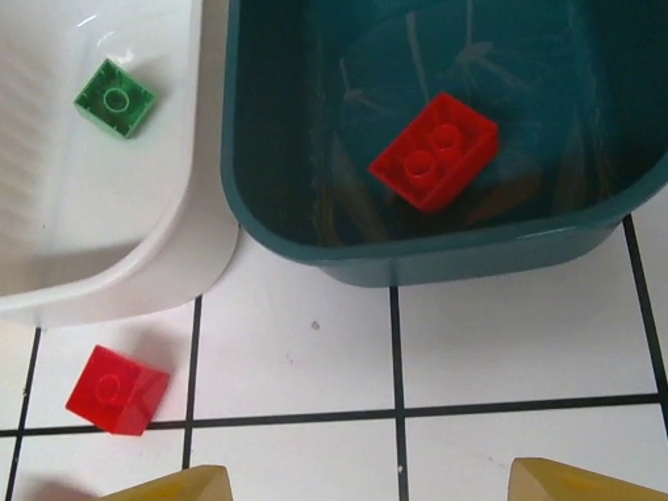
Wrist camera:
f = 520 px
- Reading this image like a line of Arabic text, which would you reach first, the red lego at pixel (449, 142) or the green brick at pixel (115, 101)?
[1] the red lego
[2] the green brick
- [1] the red lego
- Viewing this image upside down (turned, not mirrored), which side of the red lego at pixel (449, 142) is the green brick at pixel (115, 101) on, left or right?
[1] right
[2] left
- [1] right
